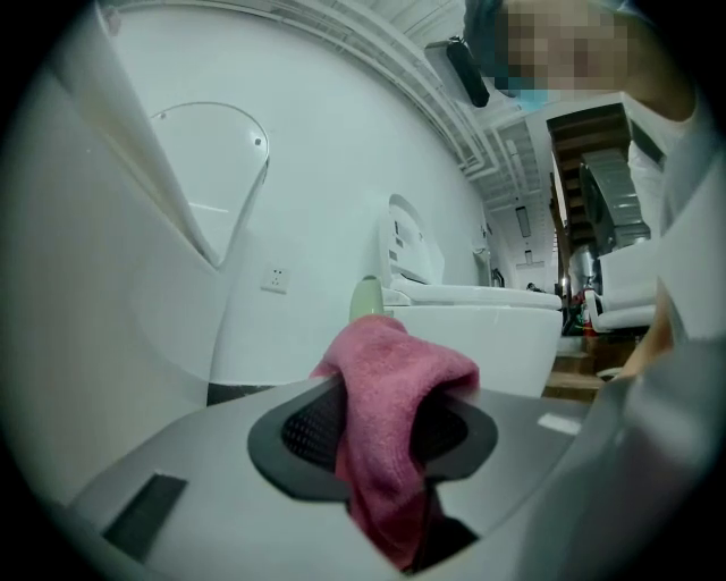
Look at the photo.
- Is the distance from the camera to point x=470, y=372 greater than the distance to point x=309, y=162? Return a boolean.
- false
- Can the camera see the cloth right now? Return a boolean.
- true
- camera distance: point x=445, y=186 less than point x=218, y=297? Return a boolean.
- false
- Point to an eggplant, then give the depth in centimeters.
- can't see any eggplant
